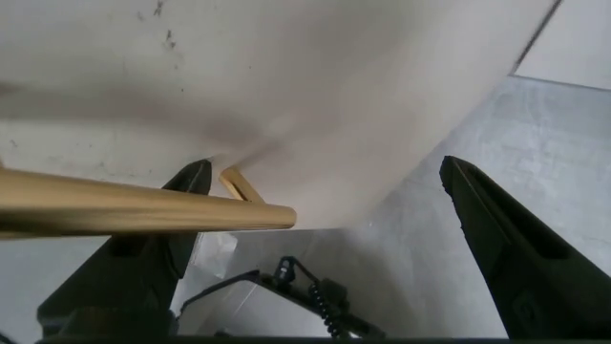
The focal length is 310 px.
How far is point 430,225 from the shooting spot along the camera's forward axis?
0.652 m

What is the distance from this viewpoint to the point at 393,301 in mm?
644

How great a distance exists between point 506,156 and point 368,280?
1.273ft

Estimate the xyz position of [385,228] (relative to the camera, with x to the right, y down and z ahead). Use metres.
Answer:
(0.177, 0.130, 0.680)

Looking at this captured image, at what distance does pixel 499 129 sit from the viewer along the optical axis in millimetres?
656

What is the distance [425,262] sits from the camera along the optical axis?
64.1 centimetres

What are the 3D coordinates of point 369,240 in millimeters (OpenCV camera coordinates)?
(145, 156, 686)

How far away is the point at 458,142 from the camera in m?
0.675

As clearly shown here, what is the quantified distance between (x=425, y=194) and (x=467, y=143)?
5.59 inches

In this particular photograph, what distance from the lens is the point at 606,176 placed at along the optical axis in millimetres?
583

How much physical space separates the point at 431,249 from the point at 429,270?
4.3 centimetres

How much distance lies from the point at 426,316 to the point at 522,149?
15.55 inches

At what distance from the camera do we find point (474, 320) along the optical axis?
59.0 cm

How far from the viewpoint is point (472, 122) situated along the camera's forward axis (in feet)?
2.223

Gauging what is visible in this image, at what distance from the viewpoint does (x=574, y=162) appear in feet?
1.981

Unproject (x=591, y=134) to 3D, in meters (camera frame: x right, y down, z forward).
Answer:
(0.565, -0.069, 0.605)

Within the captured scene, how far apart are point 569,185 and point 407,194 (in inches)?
11.91

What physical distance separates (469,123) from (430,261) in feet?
1.017
